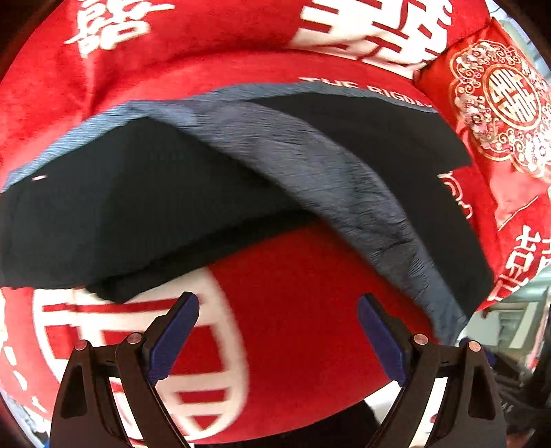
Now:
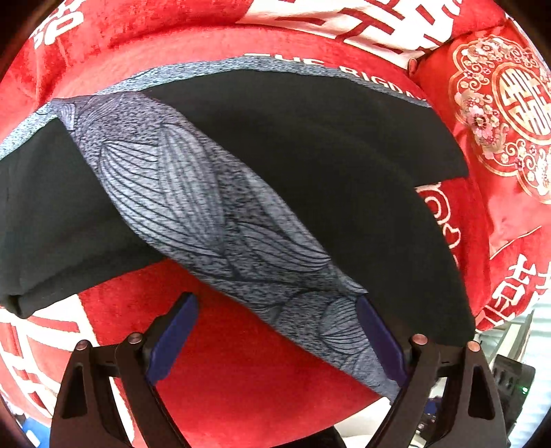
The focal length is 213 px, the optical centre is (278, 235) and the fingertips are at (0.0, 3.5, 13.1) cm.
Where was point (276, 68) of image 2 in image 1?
[331, 92]
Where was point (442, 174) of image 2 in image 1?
[453, 164]
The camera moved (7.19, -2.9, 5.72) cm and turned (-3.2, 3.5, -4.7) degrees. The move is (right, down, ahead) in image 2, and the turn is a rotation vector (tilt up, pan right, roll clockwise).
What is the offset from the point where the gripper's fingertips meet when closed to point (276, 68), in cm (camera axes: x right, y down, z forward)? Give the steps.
In image 1: (331, 92)
Lens distortion: too large to triangulate
Estimated depth ~ 15.4 cm
Right of the camera ~ -0.2 cm
Down from the camera ~ -15.6 cm
Offset = (right, down, depth) - fingertips = (-0.2, -15.6, 15.4) - (0.0, 3.5, 13.1) = (-0.2, -19.1, 2.3) cm
If I closed now, would that point be between the fingertips? no
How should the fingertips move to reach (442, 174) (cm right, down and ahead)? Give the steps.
In image 1: (453, 164)
Lens distortion: too large to triangulate
Estimated depth ~ 19.9 cm
Right of the camera ~ 20.5 cm
Down from the camera ~ -7.7 cm
Offset = (right, down, depth) - fingertips = (20.5, -7.7, 19.9) - (0.0, 3.5, 13.1) = (20.5, -11.2, 6.8) cm
If I closed now, would that point be between the fingertips? no
